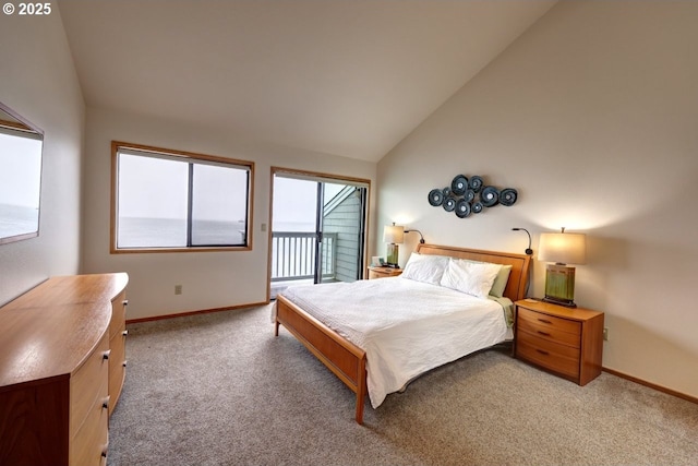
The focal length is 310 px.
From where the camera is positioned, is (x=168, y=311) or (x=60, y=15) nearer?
(x=60, y=15)

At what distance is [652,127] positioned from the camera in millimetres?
2551

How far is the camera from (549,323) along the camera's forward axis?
8.95 ft

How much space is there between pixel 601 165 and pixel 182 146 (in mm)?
4425

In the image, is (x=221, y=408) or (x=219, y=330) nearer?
(x=221, y=408)

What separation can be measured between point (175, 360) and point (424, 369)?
7.01 feet

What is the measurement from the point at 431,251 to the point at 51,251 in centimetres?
392

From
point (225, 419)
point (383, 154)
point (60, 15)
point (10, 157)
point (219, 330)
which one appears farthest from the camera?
point (383, 154)

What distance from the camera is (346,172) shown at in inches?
197

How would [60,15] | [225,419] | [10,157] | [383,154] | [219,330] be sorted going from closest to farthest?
[10,157], [225,419], [60,15], [219,330], [383,154]

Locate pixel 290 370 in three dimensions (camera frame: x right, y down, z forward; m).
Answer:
(-0.49, 1.16, 2.61)

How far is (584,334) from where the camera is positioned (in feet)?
8.30

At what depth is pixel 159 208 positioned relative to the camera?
374 cm

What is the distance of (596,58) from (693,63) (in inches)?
26.6

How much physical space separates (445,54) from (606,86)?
5.15 feet

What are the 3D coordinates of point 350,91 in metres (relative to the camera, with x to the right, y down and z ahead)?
(0.02, -1.70, 3.68)

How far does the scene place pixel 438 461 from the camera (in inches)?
66.9

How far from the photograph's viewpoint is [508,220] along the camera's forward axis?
3531 mm

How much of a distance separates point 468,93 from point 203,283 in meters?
4.18

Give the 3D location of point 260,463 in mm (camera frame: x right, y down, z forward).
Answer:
(-474, 1227, 1641)

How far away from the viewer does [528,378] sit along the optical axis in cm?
265

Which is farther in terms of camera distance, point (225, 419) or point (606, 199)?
point (606, 199)

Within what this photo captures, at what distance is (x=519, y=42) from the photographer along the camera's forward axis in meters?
3.41
